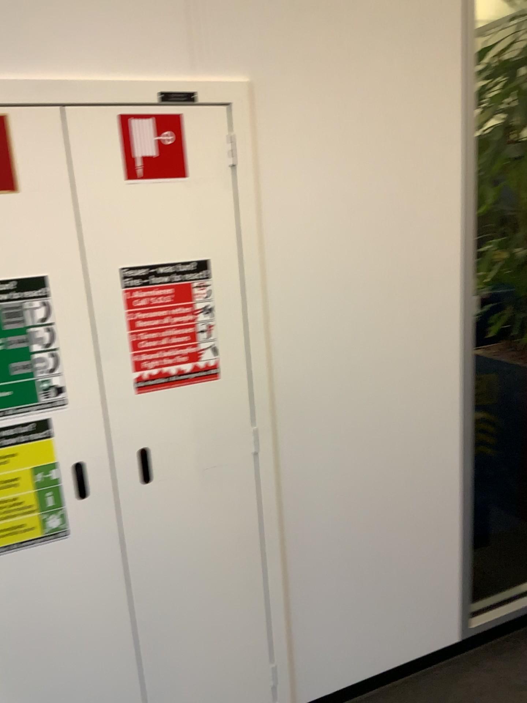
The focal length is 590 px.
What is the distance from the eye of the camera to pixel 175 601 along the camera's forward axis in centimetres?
145

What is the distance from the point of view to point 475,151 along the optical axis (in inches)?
93.5

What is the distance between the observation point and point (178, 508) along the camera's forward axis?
1.41 metres

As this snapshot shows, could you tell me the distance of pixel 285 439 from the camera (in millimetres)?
1499

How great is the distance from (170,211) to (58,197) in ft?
0.76

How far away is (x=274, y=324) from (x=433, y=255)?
19.2 inches

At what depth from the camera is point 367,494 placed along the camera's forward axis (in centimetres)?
163

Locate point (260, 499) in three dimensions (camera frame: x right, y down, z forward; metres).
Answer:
(0.00, 0.40, 1.50)

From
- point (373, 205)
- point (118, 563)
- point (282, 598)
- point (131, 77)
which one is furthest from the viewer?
point (282, 598)

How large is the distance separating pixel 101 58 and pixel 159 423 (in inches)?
30.7

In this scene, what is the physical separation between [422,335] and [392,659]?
100 centimetres

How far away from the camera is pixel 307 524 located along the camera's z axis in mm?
1573

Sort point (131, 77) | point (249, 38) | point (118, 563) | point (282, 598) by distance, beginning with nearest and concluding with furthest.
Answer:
1. point (131, 77)
2. point (249, 38)
3. point (118, 563)
4. point (282, 598)

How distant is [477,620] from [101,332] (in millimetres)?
1556

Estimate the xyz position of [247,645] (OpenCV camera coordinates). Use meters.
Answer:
(-0.04, 0.80, 1.56)

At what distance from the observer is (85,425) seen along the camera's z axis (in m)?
1.28

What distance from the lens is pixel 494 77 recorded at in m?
2.44

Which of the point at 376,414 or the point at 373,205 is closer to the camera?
the point at 373,205

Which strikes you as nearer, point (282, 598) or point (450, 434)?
point (282, 598)

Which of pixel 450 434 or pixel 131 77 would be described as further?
pixel 450 434

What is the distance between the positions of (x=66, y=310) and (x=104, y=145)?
35cm

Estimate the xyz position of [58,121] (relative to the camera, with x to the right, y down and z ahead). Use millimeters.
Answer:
(-403, -438, 1154)

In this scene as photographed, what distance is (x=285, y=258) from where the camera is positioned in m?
1.41
